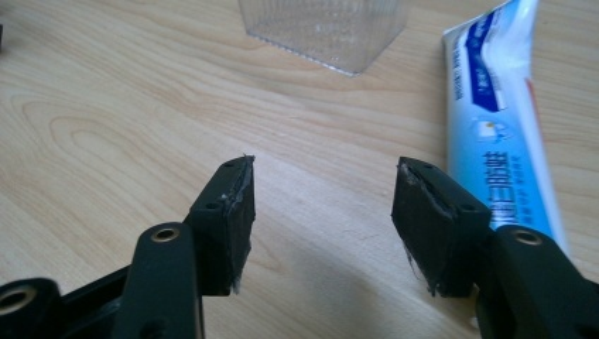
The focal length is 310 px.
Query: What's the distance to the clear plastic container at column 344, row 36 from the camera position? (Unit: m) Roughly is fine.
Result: 0.18
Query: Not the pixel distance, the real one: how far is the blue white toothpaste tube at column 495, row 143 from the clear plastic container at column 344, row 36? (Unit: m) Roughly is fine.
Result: 0.10
